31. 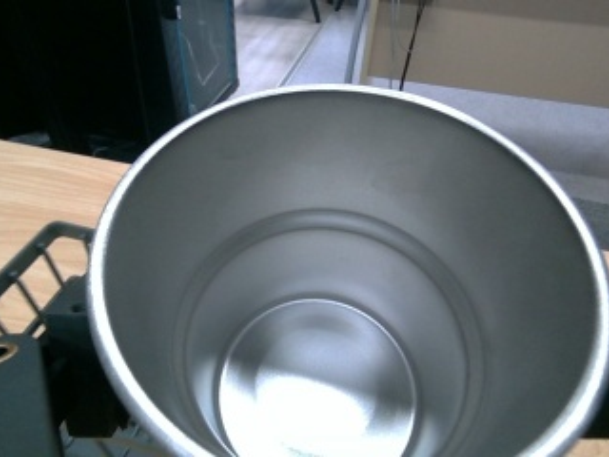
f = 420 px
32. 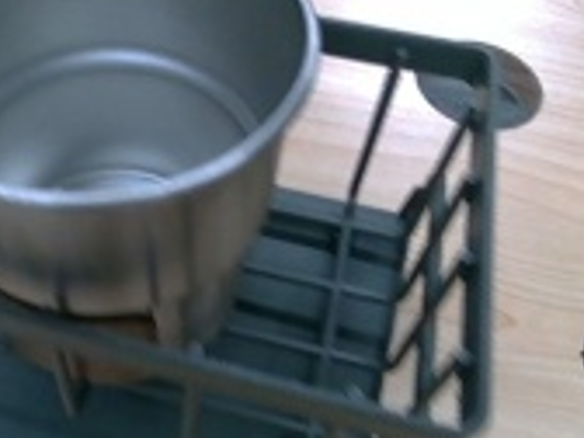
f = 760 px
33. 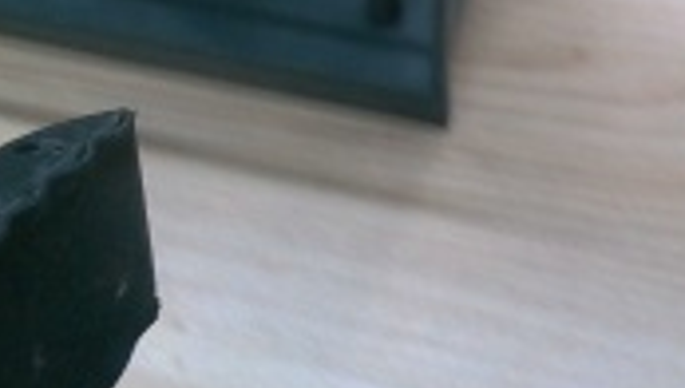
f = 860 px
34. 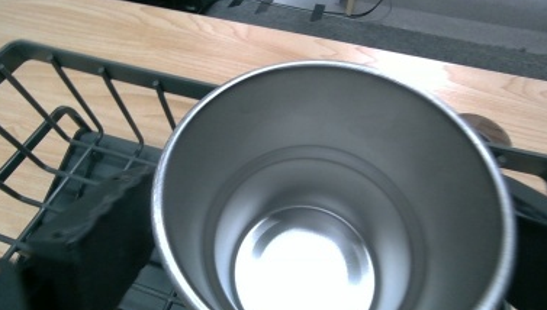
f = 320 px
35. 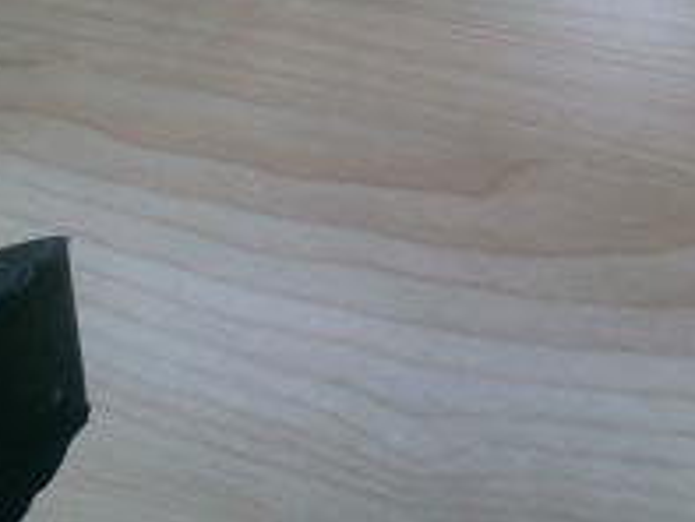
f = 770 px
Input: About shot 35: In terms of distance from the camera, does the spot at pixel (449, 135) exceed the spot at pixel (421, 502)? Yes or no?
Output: yes
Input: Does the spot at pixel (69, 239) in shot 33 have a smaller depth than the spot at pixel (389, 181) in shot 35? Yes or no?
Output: yes
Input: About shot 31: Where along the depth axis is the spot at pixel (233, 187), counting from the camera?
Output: about 0.083 metres
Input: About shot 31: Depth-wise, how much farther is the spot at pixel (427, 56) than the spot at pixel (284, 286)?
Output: about 1.220 metres
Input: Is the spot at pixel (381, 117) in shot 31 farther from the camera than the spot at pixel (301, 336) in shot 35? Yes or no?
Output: no
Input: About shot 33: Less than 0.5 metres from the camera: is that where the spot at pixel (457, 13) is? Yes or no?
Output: yes
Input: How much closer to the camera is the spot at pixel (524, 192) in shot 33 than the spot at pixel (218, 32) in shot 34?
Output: 0.120 metres
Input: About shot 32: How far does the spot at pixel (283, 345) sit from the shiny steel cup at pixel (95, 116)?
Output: about 0.080 metres
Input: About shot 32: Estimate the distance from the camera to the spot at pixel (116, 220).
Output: about 0.116 metres
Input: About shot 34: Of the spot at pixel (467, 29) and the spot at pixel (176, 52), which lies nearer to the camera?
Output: the spot at pixel (176, 52)
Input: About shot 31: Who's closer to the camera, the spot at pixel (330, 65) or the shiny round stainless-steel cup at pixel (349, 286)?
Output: the shiny round stainless-steel cup at pixel (349, 286)
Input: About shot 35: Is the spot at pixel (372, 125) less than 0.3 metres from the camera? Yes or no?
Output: yes
